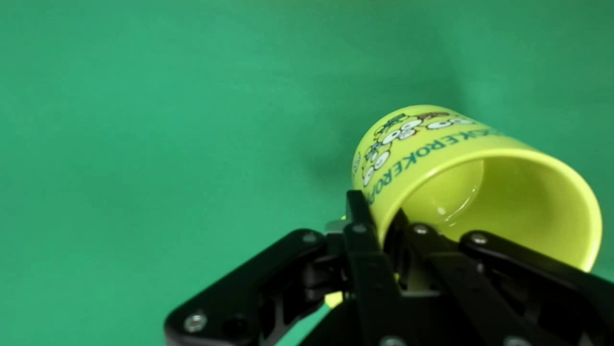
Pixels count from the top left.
- How far is the mug at [431, 144] from where the picture was taken? Use m.
- About 0.141 m.
- Looking at this photo, what's the depth of point [159, 131]? Use m.
- About 0.271 m.
- So how far away from us is point [440, 238] in this picture? Use m.
- About 0.123 m.
- Estimate the true distance between the mug at [431, 144] and point [159, 131]. Use m.
- About 0.211 m.
